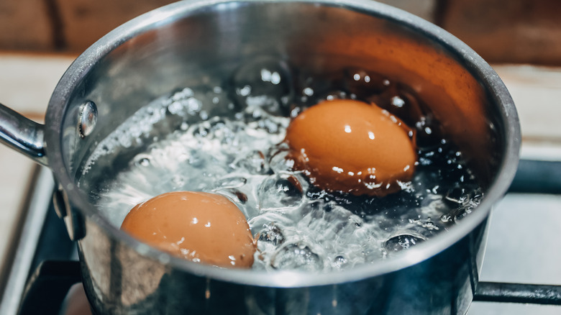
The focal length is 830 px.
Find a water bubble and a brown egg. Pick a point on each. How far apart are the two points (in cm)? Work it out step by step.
Water bubble: at (264, 85), depth: about 40.8 cm
Brown egg: at (194, 227), depth: about 30.5 cm
Difference in the image plane: about 6.5 cm
Depth difference = 40.8 - 30.5 = 10.3 cm
Straight-line distance = sqrt(difference in the image plane^2 + depth difference^2) = sqrt(6.5^2 + 10.3^2) = 12.2 cm
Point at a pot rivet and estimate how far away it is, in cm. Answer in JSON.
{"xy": [87, 119], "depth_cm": 34.1}
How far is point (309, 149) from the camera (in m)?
0.36
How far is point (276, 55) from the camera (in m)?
0.40
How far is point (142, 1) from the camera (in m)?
0.50
